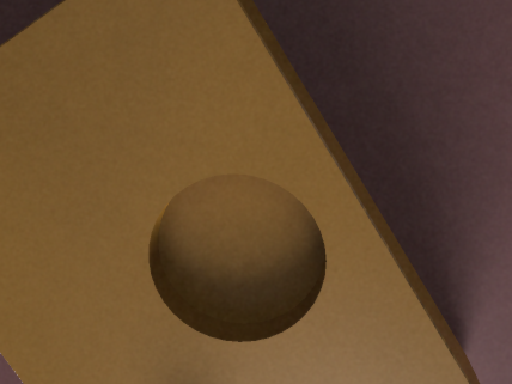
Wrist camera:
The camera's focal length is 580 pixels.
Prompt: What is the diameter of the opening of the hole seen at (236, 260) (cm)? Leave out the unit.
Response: 4.6

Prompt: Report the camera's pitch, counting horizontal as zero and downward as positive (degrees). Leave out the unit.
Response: 74

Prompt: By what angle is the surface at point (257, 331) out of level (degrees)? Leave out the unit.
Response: 90

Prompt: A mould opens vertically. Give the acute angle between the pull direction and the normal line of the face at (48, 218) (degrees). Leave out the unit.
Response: 0

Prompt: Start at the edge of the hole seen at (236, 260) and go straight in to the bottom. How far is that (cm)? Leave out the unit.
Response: 1.0

